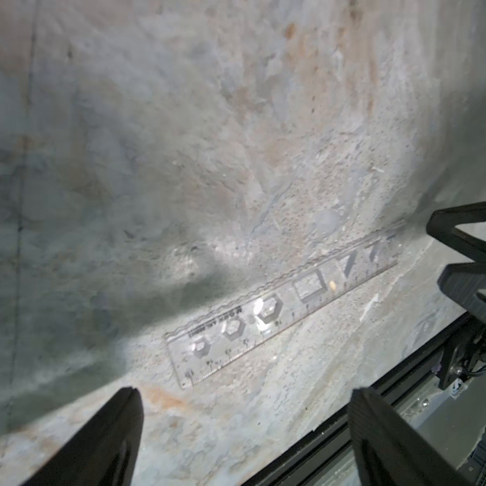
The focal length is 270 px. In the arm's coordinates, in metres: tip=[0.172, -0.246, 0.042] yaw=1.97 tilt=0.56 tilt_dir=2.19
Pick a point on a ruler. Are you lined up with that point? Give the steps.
Ruler: pixel (219, 336)
Spot straight below the gripper: (205, 342)
Gap right in the image ≈ 0.007 m
Gap up in the image ≈ 0.000 m
Image right, in the arm's axes = (cos(yaw), sin(yaw)) = (cos(1.97), sin(1.97)) = (-0.389, 0.921)
Image up, in the arm's axes = (-sin(yaw), cos(yaw)) = (-0.921, -0.389)
Move = gap right · image right + gap up · image up = 0.007 · (-0.389, 0.921) + 0.000 · (-0.921, -0.389) = (-0.003, 0.006) m
New position = tip + move = (0.172, -0.246) + (-0.003, 0.006) = (0.169, -0.240) m
Length of the move = √((-0.003)² + 0.006²) = 0.007 m
Lined up (within 0.02 m)? 0.007 < 0.02, so yes
